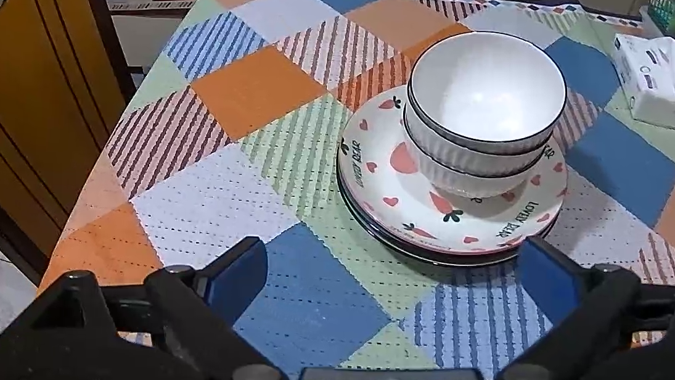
Query: Does the left half of the photo contain less or more of the tissue pack than the right half?
Result: less
Query: With pixel x increasing to the right, is the tissue pack's x-coordinate minus the image centre's x positive or negative?
Result: positive
